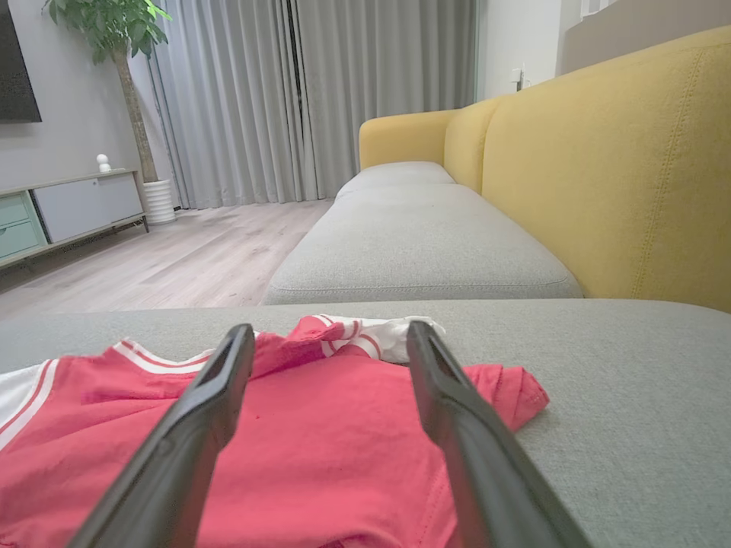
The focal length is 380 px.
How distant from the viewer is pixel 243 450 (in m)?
0.214

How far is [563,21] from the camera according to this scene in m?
1.598

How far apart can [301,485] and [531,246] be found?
2.234ft

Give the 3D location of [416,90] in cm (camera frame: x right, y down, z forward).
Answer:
(43.8, -160.4, 346.9)

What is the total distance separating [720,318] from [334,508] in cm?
47.8

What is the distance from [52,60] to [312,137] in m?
2.067

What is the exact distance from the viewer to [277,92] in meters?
3.539

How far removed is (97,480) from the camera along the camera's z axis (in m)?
0.182

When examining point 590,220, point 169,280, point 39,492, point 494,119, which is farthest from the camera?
point 169,280

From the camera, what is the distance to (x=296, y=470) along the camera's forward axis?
0.208 meters

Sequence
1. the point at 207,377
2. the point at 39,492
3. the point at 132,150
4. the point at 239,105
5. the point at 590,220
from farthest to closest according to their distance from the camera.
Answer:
the point at 239,105 > the point at 132,150 > the point at 590,220 > the point at 39,492 > the point at 207,377

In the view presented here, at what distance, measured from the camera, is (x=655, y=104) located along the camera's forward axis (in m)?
0.550

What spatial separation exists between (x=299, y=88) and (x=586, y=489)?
3856 mm

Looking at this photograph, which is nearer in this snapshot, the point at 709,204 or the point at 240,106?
the point at 709,204

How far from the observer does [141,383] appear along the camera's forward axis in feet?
0.920

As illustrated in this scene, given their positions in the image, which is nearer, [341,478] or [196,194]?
[341,478]

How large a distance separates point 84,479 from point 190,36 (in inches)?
166.60

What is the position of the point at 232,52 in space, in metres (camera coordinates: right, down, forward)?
(-1.217, -2.025, 3.453)

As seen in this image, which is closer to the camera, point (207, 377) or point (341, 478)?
point (207, 377)

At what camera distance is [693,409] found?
27.4 cm

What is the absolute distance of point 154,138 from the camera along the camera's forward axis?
11.813 feet

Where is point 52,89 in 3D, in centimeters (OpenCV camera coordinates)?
(-217.8, -130.5, 244.6)

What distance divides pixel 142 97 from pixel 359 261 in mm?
3789
